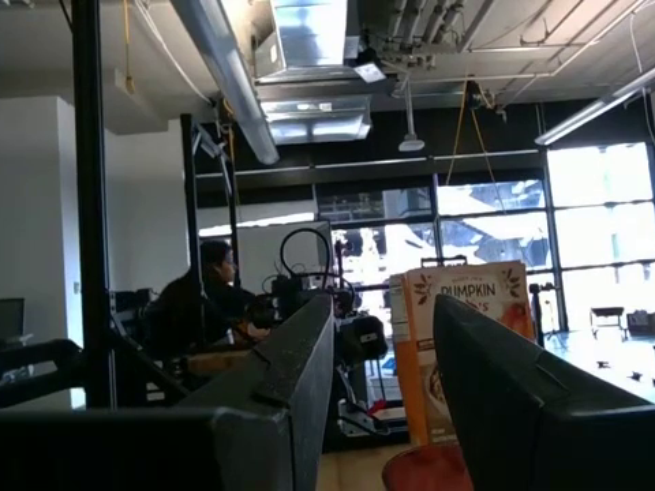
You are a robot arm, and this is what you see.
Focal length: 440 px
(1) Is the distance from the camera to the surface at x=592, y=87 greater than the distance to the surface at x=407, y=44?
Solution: yes
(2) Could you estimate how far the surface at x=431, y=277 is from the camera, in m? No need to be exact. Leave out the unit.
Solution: 0.7
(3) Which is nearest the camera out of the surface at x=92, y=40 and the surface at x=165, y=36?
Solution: surface at x=92, y=40
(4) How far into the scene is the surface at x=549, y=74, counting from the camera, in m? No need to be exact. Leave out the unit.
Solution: 4.2
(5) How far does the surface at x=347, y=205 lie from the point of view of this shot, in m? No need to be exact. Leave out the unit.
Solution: 5.0
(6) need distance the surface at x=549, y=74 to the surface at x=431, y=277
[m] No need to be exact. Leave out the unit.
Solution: 4.4
